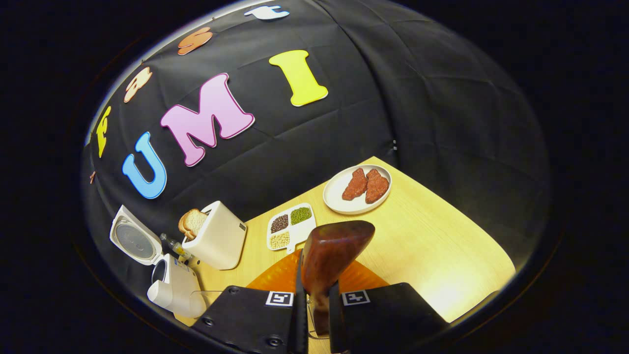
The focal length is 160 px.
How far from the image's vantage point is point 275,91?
50.8cm

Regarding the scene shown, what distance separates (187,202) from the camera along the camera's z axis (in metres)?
0.532

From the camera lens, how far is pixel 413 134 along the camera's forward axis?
618 mm

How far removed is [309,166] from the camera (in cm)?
66.8

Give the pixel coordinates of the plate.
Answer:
[336, 192]

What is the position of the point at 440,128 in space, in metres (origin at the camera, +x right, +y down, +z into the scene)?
(0.523, -0.250, 0.469)

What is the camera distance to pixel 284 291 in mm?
69

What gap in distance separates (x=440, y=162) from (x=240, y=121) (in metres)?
0.886

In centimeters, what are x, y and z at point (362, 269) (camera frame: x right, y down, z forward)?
(3.5, 7.4, 9.4)

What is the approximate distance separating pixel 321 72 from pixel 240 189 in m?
0.666

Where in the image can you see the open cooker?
[172,290]

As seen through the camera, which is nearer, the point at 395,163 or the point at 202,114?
the point at 202,114

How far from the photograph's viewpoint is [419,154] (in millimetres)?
647

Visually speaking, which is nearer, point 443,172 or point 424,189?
point 424,189

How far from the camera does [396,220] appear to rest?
0.303 meters

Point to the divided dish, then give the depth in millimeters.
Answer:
(291,227), 420 millimeters

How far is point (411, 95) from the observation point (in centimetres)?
49.0

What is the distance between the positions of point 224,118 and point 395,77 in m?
0.746

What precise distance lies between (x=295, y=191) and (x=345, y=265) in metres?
0.631

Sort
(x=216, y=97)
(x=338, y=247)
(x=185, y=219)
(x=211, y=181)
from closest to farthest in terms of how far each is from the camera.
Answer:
(x=338, y=247)
(x=185, y=219)
(x=216, y=97)
(x=211, y=181)

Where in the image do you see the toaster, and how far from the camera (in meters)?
(216,241), 0.347 meters
